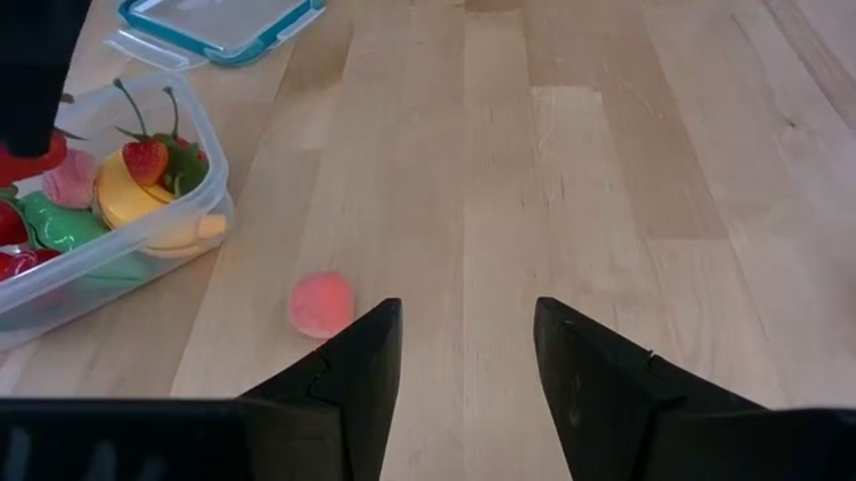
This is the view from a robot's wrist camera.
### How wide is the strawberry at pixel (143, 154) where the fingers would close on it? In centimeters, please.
Maybe 2.1 centimeters.

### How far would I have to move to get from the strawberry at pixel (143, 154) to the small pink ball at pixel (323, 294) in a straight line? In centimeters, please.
Close to 13.1 centimeters.

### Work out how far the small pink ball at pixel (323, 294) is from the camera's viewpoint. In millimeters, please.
The small pink ball at pixel (323, 294) sits about 204 millimeters away.

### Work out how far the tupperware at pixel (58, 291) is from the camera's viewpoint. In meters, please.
It's about 0.203 meters away.

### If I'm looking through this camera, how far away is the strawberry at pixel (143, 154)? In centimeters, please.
About 23.3 centimeters from the camera.

